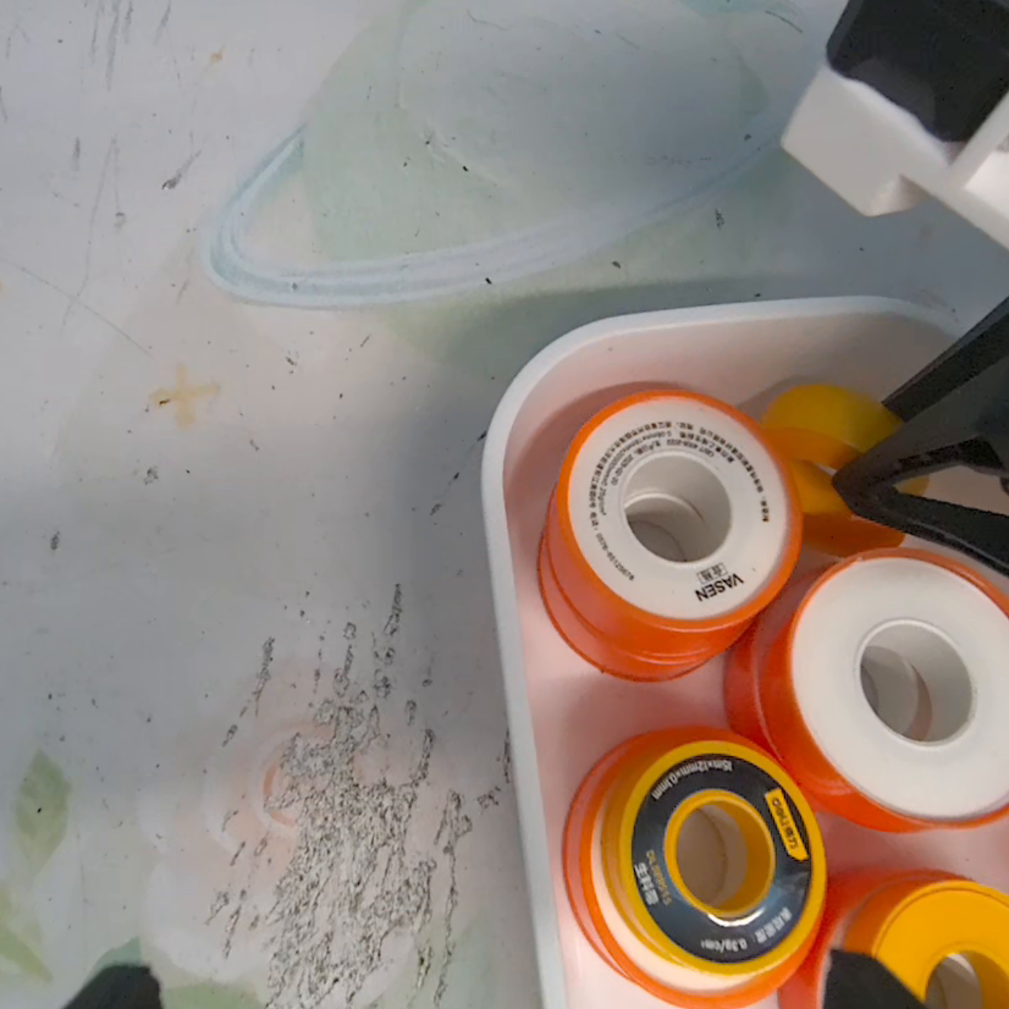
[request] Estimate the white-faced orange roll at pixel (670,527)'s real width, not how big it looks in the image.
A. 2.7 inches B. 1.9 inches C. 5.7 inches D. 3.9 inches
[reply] A.
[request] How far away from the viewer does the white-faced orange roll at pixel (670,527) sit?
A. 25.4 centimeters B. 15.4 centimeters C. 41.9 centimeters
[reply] A.
